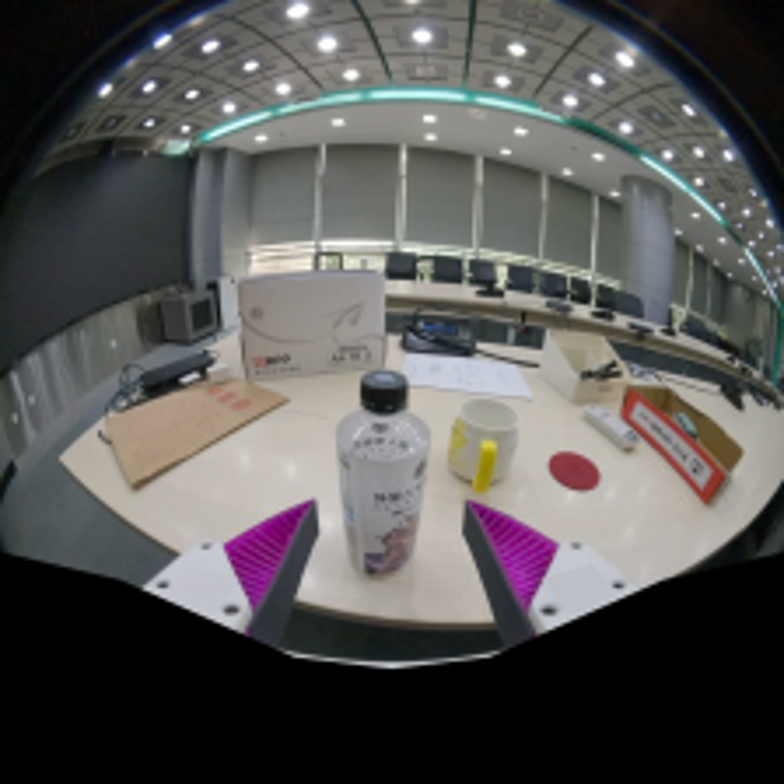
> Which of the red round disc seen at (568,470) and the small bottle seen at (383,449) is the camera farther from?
Ranking the red round disc seen at (568,470) and the small bottle seen at (383,449) by depth, the farther comes out as the red round disc.
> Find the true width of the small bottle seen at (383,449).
The physical width of the small bottle seen at (383,449) comes out to 5.7 cm.
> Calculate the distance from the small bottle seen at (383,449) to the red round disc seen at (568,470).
The small bottle seen at (383,449) and the red round disc seen at (568,470) are 34.3 cm apart.
